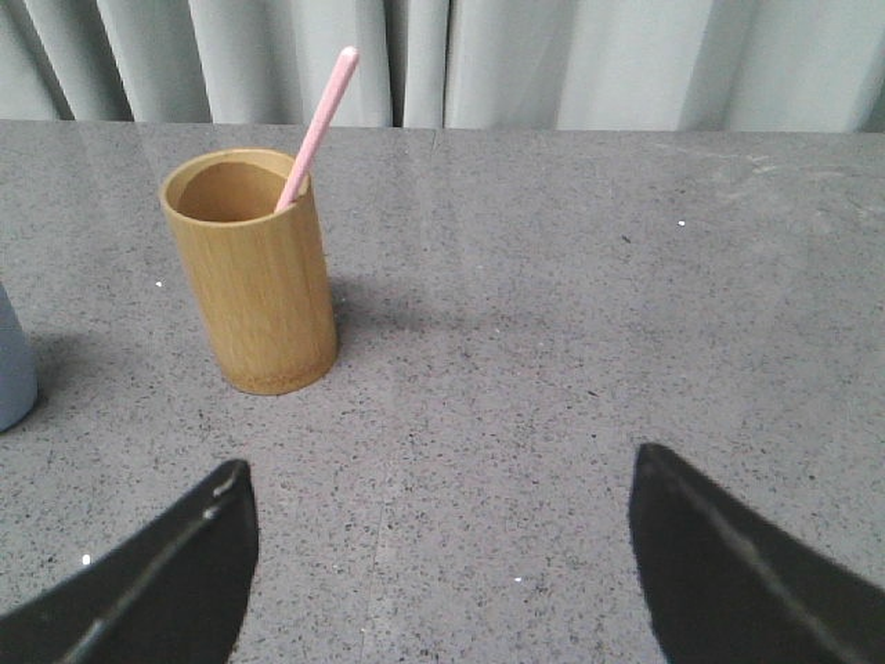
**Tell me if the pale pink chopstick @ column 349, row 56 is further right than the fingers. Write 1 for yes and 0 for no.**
0

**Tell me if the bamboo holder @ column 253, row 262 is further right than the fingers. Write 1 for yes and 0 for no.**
0

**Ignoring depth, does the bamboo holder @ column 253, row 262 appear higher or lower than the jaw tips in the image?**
higher

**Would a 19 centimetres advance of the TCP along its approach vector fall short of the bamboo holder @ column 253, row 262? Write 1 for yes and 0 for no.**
1

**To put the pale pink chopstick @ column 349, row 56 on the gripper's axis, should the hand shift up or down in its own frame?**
up

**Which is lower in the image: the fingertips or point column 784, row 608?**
point column 784, row 608

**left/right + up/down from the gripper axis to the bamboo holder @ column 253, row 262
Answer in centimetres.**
left by 10.0 and down by 2.7

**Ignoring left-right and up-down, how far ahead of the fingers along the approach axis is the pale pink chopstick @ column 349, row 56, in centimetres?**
21.0

